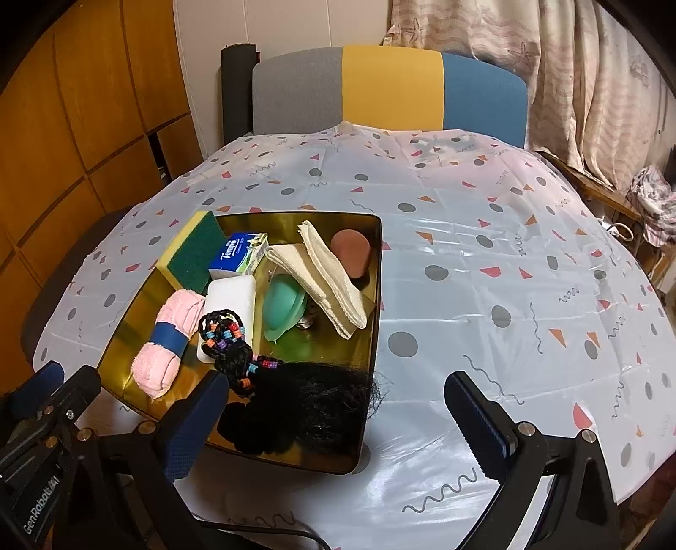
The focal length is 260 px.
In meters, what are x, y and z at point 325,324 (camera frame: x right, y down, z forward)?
(-0.010, 0.030, 0.265)

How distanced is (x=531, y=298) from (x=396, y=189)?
31.3 cm

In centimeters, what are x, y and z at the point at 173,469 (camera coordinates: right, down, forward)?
(-4.9, 5.2, 5.4)

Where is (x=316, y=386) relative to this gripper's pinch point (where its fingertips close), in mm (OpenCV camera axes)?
(-15, 27, 46)

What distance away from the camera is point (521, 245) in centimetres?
35.1

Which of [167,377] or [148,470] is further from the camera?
[167,377]

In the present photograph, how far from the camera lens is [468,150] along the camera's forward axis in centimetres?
59.5

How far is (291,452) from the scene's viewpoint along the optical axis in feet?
0.604

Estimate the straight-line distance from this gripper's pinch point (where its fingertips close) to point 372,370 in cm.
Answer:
5.4

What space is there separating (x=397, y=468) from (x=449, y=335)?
0.143m

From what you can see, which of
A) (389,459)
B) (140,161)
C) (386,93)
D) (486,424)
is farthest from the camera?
(140,161)

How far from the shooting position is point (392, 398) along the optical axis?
211 millimetres

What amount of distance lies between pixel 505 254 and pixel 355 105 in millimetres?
789

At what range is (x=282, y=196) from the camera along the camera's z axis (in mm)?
453

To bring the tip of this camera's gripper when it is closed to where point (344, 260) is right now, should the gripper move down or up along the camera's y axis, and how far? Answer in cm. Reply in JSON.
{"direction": "up", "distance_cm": 7.4}

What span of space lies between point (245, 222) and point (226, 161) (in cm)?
49.9

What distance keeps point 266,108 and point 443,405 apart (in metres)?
1.114

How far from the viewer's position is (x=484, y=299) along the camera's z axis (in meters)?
0.281

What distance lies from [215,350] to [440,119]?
100.1cm

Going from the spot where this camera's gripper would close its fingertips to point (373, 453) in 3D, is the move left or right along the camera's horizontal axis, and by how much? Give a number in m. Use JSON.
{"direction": "right", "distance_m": 0.029}

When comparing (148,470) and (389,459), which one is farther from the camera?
(389,459)

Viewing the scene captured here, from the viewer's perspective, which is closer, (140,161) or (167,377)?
(167,377)

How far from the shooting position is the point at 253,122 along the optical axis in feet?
3.006

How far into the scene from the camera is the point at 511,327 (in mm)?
254

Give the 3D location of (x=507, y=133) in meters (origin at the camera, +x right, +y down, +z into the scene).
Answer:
(0.673, -0.635, 0.705)

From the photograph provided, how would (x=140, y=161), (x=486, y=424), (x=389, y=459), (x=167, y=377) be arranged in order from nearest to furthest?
(x=486, y=424) < (x=389, y=459) < (x=167, y=377) < (x=140, y=161)

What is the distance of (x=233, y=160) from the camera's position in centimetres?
65.7
